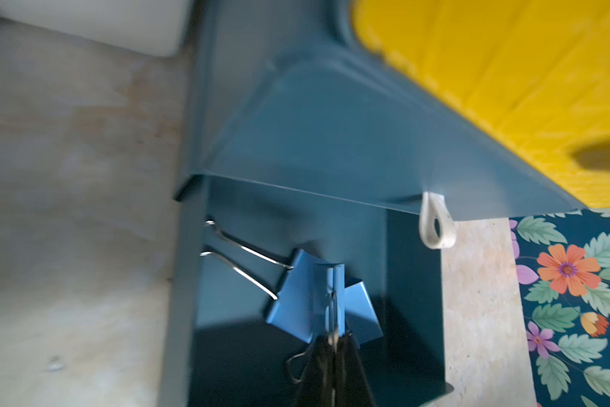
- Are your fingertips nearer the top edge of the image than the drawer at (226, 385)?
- Yes.
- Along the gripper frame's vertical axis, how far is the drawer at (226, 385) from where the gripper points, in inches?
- Down: 3.0 inches.
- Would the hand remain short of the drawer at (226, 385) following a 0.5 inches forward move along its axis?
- Yes.
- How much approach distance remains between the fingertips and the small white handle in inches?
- 1.5 inches.
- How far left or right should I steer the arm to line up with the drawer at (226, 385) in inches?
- Left: 2.7 inches.
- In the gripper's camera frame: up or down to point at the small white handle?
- Up.
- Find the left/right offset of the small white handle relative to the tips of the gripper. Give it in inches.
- Right: 1.7 inches.
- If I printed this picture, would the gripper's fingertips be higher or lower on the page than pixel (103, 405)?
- Higher.
